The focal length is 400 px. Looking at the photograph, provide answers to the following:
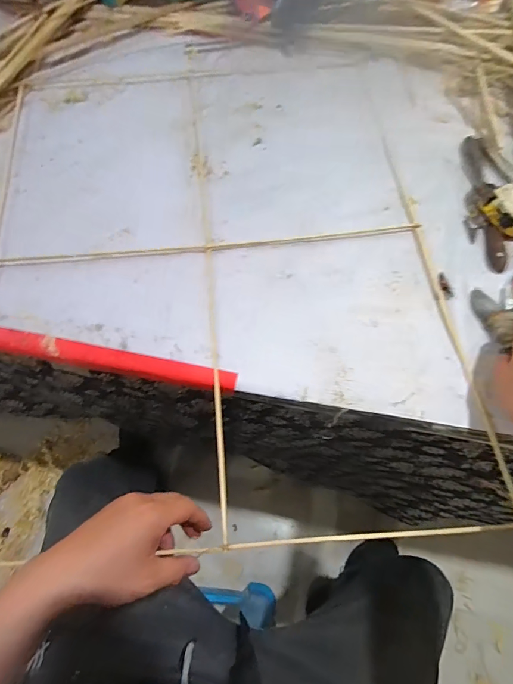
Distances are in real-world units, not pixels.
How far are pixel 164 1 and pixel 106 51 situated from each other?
0.186 m

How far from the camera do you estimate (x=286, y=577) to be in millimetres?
1059

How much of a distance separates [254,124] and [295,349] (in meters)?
0.422

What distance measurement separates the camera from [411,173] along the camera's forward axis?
63.9 cm

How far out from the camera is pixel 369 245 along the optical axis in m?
0.560

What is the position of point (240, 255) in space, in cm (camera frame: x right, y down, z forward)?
(-2.5, -11.5, 55.8)

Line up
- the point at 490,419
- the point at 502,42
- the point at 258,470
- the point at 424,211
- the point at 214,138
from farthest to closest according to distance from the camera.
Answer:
the point at 258,470, the point at 502,42, the point at 214,138, the point at 424,211, the point at 490,419

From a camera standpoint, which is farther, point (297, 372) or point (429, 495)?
point (429, 495)

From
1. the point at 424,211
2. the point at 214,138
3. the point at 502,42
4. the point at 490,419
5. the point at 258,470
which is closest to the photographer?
the point at 490,419

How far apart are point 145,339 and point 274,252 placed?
21.3 centimetres

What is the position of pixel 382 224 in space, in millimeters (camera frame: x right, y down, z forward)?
(172, -161, 593)

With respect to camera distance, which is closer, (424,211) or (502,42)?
(424,211)

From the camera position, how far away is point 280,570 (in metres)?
1.063

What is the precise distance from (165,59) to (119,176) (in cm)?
26.0

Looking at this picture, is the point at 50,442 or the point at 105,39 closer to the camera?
the point at 105,39

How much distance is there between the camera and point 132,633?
0.443 meters

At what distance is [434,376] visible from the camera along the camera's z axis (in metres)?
0.481

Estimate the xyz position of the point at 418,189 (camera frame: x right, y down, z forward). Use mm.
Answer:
(232, -218, 627)

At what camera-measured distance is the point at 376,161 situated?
2.124 feet

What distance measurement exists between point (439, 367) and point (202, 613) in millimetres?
424

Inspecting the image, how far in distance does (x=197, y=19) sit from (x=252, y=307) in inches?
25.10

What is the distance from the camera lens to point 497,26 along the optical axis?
0.743 meters

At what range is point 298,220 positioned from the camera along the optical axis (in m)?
0.602
